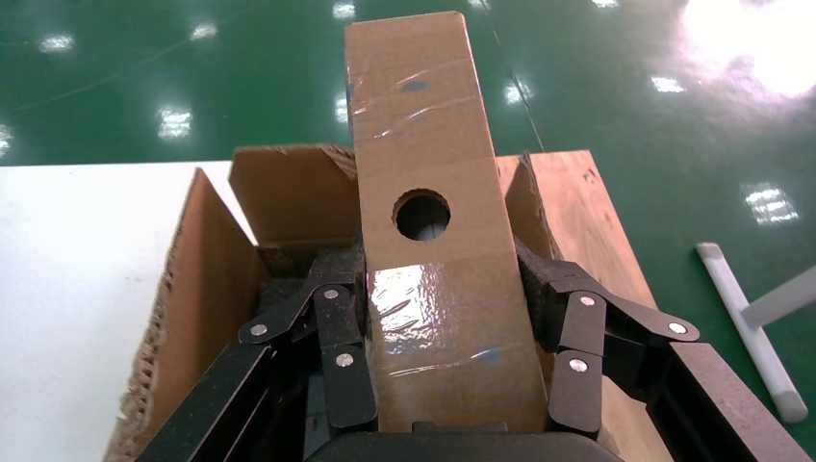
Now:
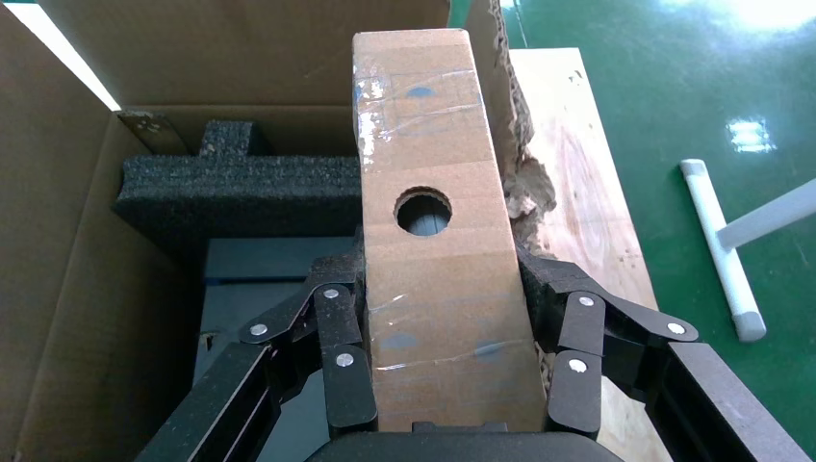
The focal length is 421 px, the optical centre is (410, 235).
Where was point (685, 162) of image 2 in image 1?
[700, 245]
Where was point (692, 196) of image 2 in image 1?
[712, 278]
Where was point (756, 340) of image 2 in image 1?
[799, 421]
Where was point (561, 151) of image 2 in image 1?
[582, 241]
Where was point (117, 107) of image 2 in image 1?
[257, 243]
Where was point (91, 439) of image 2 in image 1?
out of view
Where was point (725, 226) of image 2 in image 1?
[748, 306]
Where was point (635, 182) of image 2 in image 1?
[655, 266]
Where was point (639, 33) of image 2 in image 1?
[642, 132]
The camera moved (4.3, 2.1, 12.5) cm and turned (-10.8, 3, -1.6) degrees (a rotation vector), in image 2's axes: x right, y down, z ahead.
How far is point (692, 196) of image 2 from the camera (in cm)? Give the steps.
Match in image 1: (712, 278)
Lens distortion: small
With the camera's turn undone = (712, 278) rotated by (10.8, -3, 1.6) degrees = (679, 206)
Disparity in x = 679 - 692 = -13 px
Pixels from centre = 679 - 410 = 269 px
Depth = (focal length × move right - pixels from centre × move ahead) / disparity = (421 × 4.3 - 269 × 12.5) / (-13) = (1810.3 - 3362.5) / (-13) = -1552.2 / (-13) = 119.4 cm
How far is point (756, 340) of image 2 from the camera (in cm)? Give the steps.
Match in image 1: (799, 421)
Lens distortion: small
With the camera's turn undone = (799, 421) rotated by (10.8, -3, 1.6) degrees = (735, 336)
Disparity in x = 735 - 756 = -21 px
Pixels from centre = 735 - 410 = 325 px
Depth = (focal length × move right - pixels from centre × move ahead) / disparity = (421 × 4.3 - 325 × 12.5) / (-21) = (1810.3 - 4062.5) / (-21) = -2252.2 / (-21) = 107.2 cm
